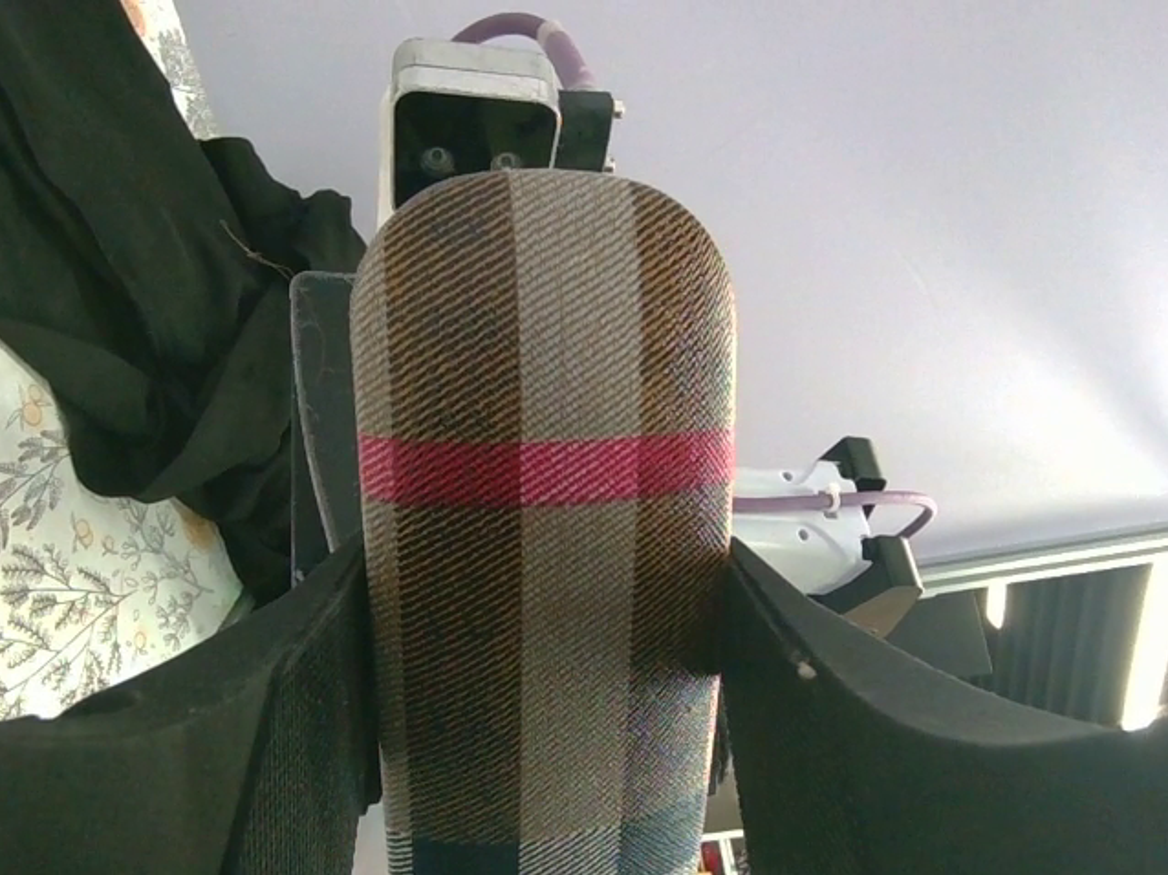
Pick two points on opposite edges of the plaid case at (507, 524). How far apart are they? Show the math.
Physical size ~ 5.6 cm
Endpoints: (365, 524), (727, 524)
Apparent size = 727 - 365 = 362 px
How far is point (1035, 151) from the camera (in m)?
0.686
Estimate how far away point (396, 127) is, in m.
0.193
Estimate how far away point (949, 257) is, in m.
0.725
